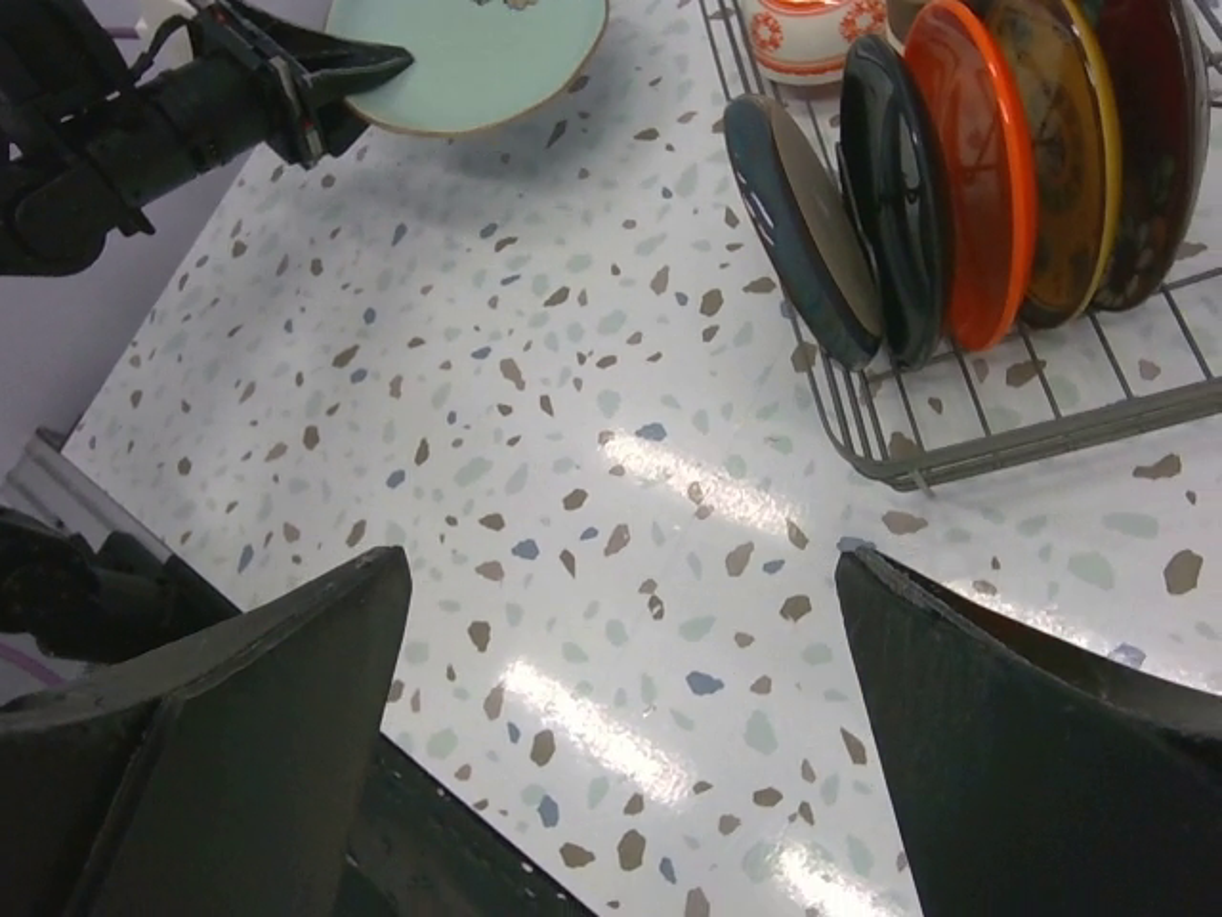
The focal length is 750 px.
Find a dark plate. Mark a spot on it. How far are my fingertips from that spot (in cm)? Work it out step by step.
Where the fingertips would meet: at (619, 560), depth ~ 14.9 cm
Dark plate: at (892, 176), depth ~ 31.0 cm
Forward = object depth - fingertip depth = 31.0 - 14.9 = 16.1 cm
Right of the fingertips ~ 11.2 cm
Down from the fingertips ~ -14.0 cm
Straight-line distance = sqrt(forward**2 + right**2 + down**2) = sqrt(16.1**2 + 11.2**2 + (-14.0)**2) = 24.1 cm
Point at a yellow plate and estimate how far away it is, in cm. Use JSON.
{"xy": [1045, 37], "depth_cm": 26.9}
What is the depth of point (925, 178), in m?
0.274
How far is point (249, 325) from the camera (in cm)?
63.5
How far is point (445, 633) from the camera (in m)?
0.455
